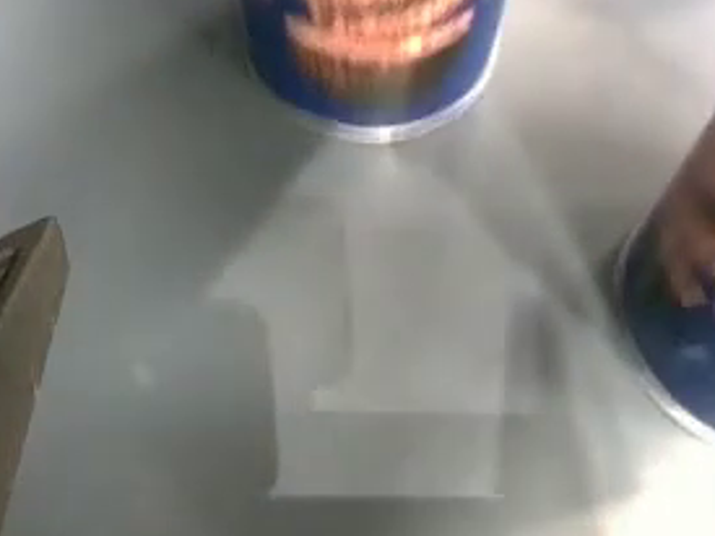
farthest of the point at (404, 141) and the point at (289, 456)	The point at (404, 141)
the point at (102, 178) depth estimate	0.221m
the point at (289, 456) to the point at (141, 295) straight line	0.054m
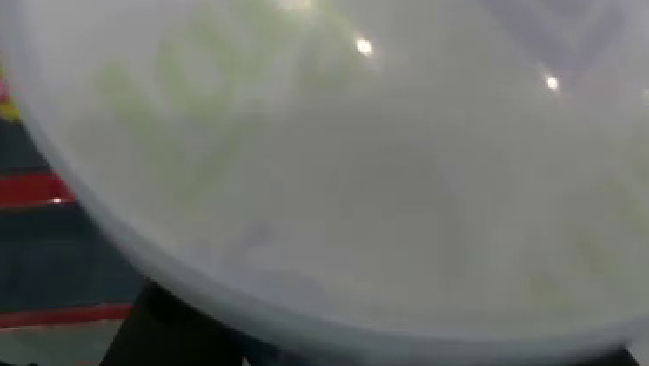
farthest of the point at (20, 147) and the point at (18, 358)	The point at (18, 358)
the point at (93, 312) depth estimate	0.943m
the point at (4, 196) to the point at (18, 358) straight line	0.493m
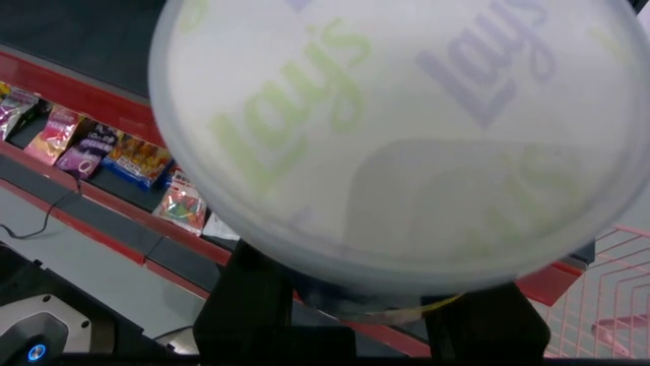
farthest of the point at (80, 272) and the point at (76, 156)	The point at (80, 272)
the point at (102, 73) depth estimate	0.352m
the point at (63, 226) to the point at (76, 156) straight line	0.613m
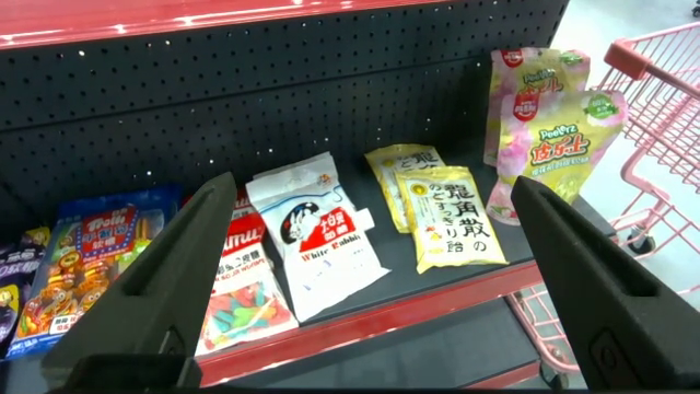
farthest of the point at (401, 228) and the point at (276, 285)	The point at (401, 228)
the point at (265, 154) depth estimate	0.600m
the point at (350, 107) to the point at (401, 280) straight line	0.287m
